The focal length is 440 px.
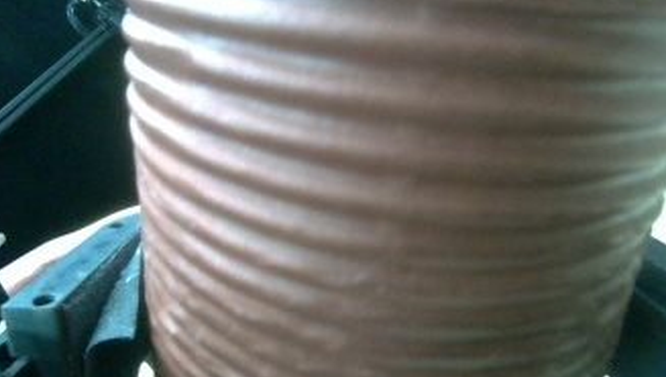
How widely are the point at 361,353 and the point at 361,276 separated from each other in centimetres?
1.0

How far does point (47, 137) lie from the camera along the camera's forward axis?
1299 mm

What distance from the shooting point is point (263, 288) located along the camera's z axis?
0.051m

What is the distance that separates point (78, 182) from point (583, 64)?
154.9cm

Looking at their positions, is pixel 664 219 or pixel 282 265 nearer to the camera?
pixel 282 265

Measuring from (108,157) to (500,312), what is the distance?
154.6 centimetres

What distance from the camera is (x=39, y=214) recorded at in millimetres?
1299

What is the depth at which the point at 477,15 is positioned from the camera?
40mm

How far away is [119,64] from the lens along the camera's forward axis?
1.408m

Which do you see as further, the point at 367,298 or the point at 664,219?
the point at 664,219

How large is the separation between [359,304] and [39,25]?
63.42 inches

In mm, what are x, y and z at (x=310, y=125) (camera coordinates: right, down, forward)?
(-2, -6, 44)

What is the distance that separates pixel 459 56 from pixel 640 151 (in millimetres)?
25

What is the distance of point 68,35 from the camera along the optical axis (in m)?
1.345

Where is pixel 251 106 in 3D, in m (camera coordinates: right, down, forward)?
(-0.008, -0.008, 0.046)

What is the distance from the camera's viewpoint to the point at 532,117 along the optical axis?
44 mm

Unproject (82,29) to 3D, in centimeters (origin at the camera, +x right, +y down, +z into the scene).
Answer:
(-79.5, -50.4, 137.6)

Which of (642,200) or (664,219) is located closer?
(642,200)

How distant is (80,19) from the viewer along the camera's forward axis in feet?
4.546

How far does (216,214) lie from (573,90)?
0.039m

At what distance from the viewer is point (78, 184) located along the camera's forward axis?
1356 mm
